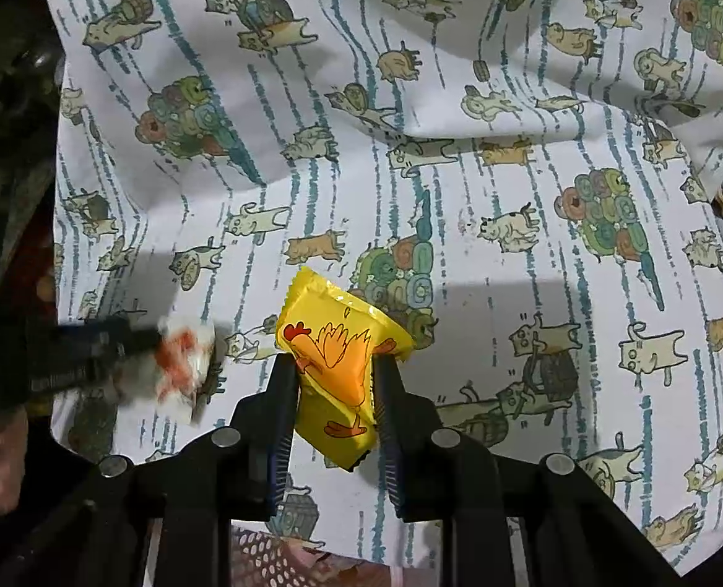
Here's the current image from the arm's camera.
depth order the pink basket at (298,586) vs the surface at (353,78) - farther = pink basket at (298,586)
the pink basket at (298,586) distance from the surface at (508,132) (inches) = 22.5
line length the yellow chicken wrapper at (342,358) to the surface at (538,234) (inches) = 6.6
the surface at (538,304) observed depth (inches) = 8.2
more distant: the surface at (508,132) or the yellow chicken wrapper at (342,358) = surface at (508,132)
